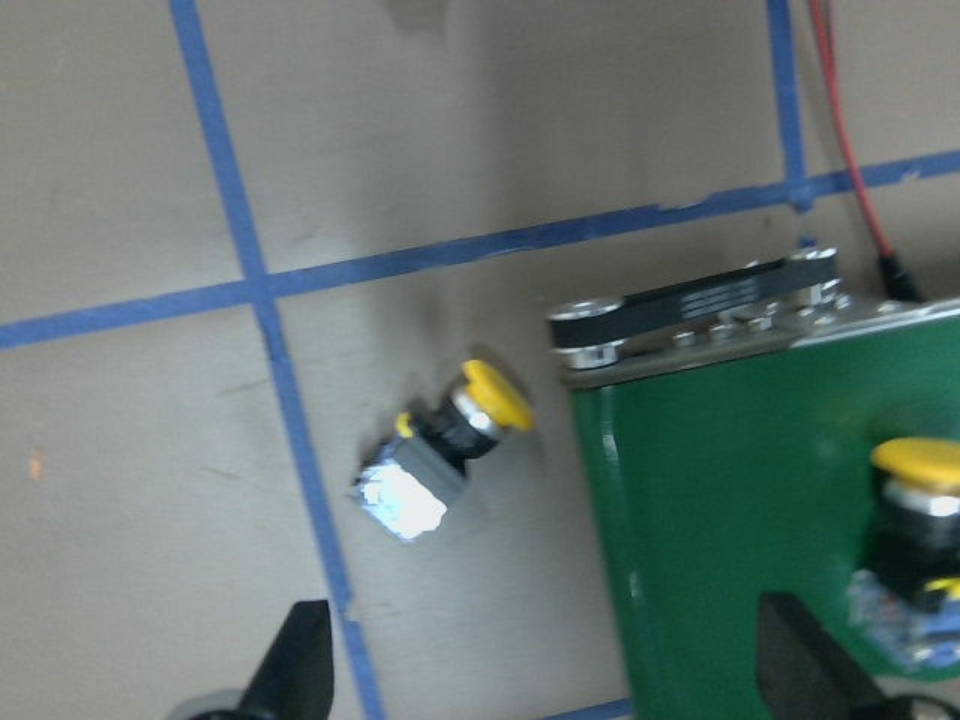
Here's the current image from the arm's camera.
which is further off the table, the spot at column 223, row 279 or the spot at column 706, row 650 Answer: the spot at column 706, row 650
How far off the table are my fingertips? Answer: 0.158 meters
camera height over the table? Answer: 0.302 meters
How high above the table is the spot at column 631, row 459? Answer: 0.072 meters
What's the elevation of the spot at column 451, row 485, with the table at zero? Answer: 0.028 meters
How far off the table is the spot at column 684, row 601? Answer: 0.073 meters
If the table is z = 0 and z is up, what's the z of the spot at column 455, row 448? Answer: 0.027 meters
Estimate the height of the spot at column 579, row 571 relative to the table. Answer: 0.000 meters
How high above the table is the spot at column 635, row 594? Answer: 0.072 meters
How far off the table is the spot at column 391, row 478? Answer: 0.027 meters
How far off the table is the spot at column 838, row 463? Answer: 0.072 meters
